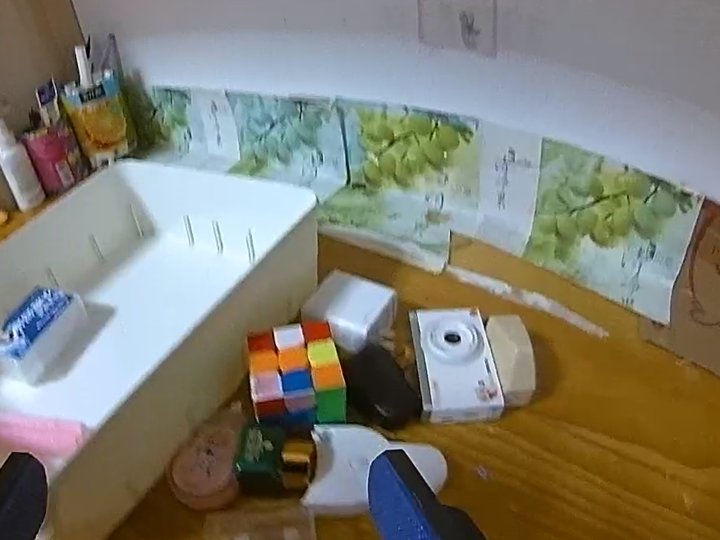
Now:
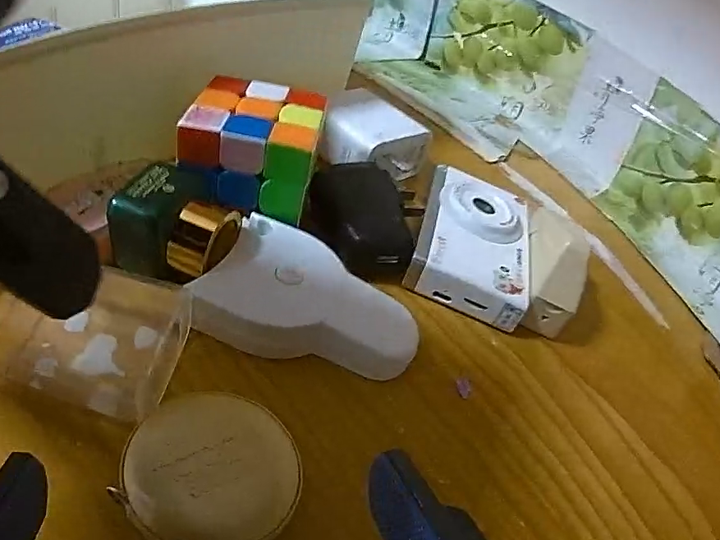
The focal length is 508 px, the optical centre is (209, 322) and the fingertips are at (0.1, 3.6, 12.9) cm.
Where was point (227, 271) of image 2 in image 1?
[323, 479]
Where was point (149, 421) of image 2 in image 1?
out of view
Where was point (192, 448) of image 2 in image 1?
out of view
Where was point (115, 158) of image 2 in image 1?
[200, 417]
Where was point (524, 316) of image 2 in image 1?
[504, 406]
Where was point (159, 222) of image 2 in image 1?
[274, 471]
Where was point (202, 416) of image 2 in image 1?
out of view
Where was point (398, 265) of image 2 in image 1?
[415, 415]
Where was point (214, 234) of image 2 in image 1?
[309, 462]
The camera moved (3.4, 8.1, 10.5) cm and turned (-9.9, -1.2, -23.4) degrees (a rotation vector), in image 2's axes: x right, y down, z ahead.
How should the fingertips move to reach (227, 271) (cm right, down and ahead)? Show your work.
Same point in image 1: (323, 479)
Lens distortion: too large to triangulate
Depth by eye ~ 18.5 cm
Right of the camera = (x - centre x) * depth / focal length = (227 - 209) * 18.5 / 508 = 0.7 cm
Down from the camera = (y - centre y) * depth / focal length = (271 - 322) * 18.5 / 508 = -1.9 cm
From the fingertips = (right, down, depth) - fingertips = (0.7, -1.9, 18.5) - (0.1, 3.6, 12.9) = (0.6, -5.5, 5.6) cm
Between the fingers? no
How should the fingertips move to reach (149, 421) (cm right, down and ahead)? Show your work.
Same point in image 1: out of view, so can't triangulate
Depth by eye ~ 15.2 cm
Right of the camera = (x - centre x) * depth / focal length = (149 - 209) * 15.2 / 508 = -1.8 cm
Down from the camera = (y - centre y) * depth / focal length = (421 - 322) * 15.2 / 508 = 3.0 cm
From the fingertips = (right, down, depth) - fingertips = (-1.8, 3.0, 15.2) - (0.1, 3.6, 12.9) = (-1.9, -0.6, 2.3) cm
Between the fingers? no
